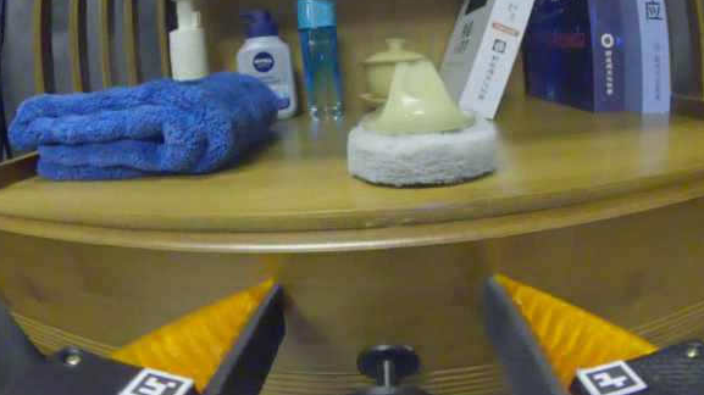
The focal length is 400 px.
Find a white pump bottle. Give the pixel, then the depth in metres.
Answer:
[189, 35], 0.393 metres

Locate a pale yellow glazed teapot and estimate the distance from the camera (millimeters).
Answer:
(413, 93), 180 millimeters

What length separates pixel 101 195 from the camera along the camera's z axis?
19.8cm

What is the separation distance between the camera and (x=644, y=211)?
0.139 metres

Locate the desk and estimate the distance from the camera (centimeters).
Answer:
(632, 153), 18.0 centimeters

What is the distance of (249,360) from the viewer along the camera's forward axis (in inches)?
4.33

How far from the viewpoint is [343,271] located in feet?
0.498

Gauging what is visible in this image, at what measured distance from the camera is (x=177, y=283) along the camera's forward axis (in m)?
0.163

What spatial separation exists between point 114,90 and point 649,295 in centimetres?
33.2

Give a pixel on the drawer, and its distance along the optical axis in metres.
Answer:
[388, 279], 0.152 metres

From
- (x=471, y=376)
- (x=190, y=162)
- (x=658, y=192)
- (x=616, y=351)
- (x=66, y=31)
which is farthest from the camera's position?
(x=66, y=31)

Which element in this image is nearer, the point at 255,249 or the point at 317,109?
the point at 255,249

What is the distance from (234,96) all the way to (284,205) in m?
0.116

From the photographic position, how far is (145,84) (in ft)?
0.690

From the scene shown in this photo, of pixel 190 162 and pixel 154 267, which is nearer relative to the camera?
pixel 154 267

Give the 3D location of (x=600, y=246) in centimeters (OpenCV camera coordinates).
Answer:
(10.3, 2.8, 14.5)

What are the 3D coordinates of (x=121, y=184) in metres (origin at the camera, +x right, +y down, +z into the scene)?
(-0.139, -0.003, 0.214)

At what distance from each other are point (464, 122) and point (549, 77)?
0.894 feet

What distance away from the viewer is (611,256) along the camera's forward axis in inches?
5.76

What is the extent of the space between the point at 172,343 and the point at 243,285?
55mm

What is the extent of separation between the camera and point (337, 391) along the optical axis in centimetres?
17.4

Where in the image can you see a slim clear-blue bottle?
(319,59)

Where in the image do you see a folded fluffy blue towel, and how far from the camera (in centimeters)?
[144,126], 20.2 centimeters
